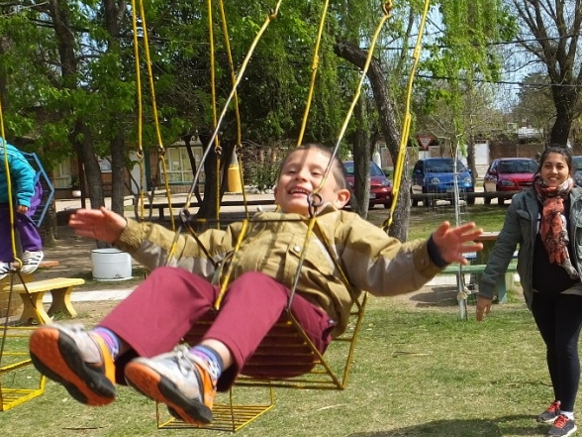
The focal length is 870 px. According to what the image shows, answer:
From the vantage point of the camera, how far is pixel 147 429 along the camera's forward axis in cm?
579

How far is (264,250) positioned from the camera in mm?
3436

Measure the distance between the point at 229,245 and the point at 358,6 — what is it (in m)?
10.9

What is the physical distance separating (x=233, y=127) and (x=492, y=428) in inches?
680

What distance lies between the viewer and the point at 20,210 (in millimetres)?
5528

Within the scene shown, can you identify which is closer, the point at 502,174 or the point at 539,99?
the point at 502,174

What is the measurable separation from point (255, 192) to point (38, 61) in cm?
2480

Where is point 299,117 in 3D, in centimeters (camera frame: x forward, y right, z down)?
(2170, 22, -249)

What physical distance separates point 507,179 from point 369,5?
15.0 m

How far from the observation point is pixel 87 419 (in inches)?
245

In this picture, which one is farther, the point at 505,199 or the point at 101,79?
the point at 505,199

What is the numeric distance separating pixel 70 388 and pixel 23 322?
802 centimetres

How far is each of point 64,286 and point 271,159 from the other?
85.0 ft

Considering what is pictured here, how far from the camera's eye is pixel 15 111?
46.9 feet

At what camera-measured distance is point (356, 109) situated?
17742 millimetres

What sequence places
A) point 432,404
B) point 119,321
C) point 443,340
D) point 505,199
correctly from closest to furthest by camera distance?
point 119,321
point 432,404
point 443,340
point 505,199

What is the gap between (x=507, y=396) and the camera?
592 cm

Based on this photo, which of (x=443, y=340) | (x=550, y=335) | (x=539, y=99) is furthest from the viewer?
(x=539, y=99)

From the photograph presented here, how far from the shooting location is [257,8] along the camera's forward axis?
14138mm

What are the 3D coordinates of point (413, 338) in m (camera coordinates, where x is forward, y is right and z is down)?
(8.34, 1.19, 1.17)

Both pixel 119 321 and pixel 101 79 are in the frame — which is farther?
pixel 101 79

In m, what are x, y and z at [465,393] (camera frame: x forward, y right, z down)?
(6.10, 1.26, 1.26)

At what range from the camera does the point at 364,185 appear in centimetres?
2006
